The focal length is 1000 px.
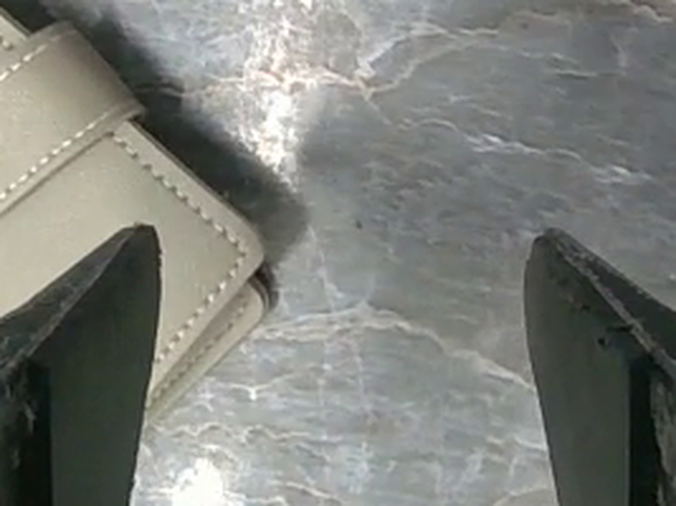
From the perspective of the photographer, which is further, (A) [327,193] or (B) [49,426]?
(A) [327,193]

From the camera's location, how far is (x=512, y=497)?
191 millimetres

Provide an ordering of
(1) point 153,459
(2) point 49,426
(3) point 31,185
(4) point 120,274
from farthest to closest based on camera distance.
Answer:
(1) point 153,459 → (3) point 31,185 → (4) point 120,274 → (2) point 49,426

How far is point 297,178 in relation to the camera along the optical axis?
18.2 cm

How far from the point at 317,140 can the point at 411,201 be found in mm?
20

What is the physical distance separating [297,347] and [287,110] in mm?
47

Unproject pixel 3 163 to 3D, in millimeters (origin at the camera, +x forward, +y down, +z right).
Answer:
(177, -16, -60)

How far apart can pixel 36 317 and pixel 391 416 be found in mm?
96

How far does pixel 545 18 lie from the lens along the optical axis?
160 millimetres

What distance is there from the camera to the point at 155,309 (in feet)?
0.495

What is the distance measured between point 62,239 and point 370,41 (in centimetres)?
6.7

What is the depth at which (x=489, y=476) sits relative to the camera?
0.191 m

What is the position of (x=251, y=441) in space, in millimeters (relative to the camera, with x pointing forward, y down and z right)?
(205, 37, -17)

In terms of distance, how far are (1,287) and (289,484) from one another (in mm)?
69

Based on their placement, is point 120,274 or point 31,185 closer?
point 120,274

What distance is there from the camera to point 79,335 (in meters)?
0.109

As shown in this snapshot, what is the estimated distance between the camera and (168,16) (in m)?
0.179

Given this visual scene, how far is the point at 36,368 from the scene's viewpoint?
97 millimetres

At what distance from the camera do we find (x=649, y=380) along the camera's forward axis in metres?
0.093

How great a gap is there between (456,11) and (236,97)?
0.144 feet

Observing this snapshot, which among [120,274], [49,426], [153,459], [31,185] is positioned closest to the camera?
[49,426]

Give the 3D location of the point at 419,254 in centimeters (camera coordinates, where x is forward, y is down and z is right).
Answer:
(18.0, 0.0, 1.5)

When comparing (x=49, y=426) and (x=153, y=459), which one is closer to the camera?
(x=49, y=426)
